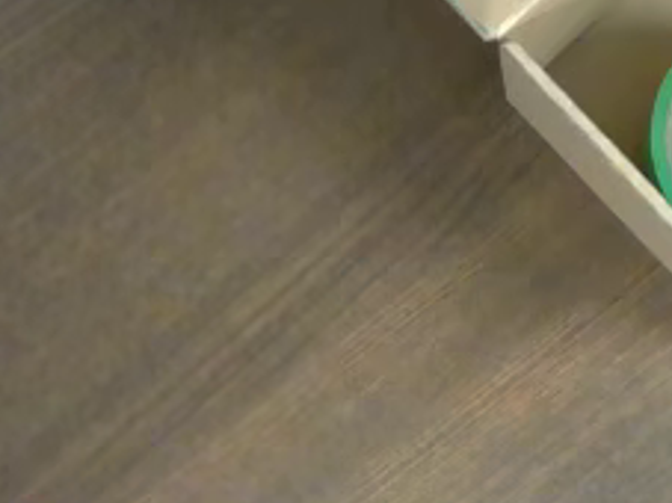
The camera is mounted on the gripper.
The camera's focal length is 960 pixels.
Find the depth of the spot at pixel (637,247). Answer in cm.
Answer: Depth: 36.9 cm.
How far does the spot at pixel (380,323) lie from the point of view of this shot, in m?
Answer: Roughly 0.392 m from the viewpoint.
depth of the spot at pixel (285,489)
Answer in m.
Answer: 0.400 m from the camera.
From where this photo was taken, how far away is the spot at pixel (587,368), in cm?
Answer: About 37.4 cm from the camera.
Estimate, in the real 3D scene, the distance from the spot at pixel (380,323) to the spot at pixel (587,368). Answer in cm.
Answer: About 8.5 cm apart.
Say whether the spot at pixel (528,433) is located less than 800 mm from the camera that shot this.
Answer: Yes
